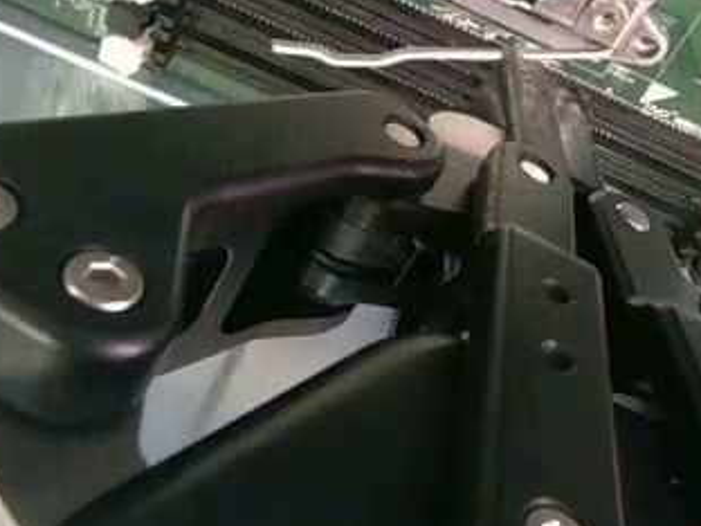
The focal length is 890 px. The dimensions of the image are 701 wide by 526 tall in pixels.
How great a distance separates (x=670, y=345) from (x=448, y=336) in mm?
25

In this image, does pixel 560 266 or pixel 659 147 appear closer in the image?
pixel 560 266

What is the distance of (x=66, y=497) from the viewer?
69 millimetres

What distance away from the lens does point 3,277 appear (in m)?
0.070

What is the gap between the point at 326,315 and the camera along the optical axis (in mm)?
111

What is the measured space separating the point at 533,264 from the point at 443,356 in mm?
15

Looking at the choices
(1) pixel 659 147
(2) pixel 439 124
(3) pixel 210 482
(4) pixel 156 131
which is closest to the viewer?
(3) pixel 210 482

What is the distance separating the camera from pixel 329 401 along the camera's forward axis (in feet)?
0.257

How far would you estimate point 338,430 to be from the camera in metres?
0.076

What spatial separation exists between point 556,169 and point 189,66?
12.9cm

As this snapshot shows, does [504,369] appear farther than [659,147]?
No

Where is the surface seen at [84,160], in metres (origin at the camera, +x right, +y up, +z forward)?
(-0.024, 0.009, 0.083)

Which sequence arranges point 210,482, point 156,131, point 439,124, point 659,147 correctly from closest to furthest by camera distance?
point 210,482, point 156,131, point 439,124, point 659,147

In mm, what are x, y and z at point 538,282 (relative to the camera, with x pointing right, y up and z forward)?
(19, -2, 91)

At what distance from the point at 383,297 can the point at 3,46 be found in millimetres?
151

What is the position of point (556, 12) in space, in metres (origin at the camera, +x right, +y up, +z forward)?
(0.044, 0.053, 0.182)

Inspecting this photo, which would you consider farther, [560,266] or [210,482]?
[560,266]

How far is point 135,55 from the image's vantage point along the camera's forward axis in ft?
0.679

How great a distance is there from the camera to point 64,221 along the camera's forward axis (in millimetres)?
77

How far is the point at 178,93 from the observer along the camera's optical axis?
228mm

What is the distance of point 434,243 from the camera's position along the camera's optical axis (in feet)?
0.368

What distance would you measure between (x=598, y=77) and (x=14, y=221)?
15.5 centimetres
